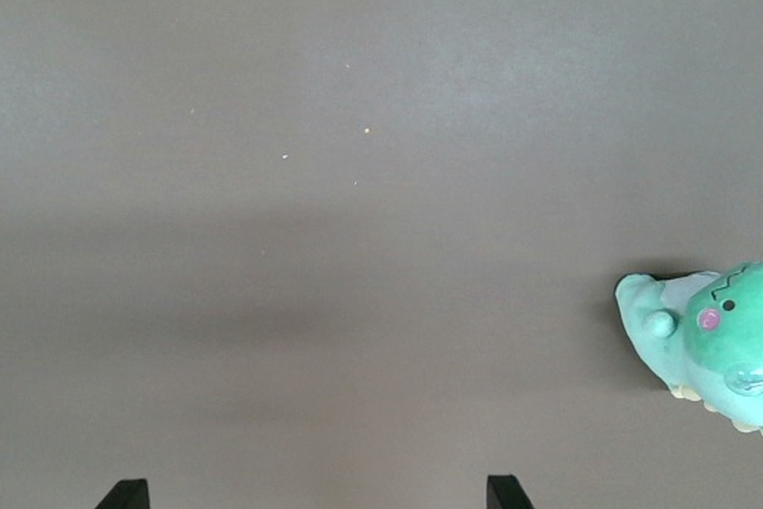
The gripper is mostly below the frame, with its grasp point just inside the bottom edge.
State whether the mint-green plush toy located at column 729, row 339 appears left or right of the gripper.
right

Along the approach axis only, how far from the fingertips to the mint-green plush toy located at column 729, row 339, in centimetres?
24.5 cm

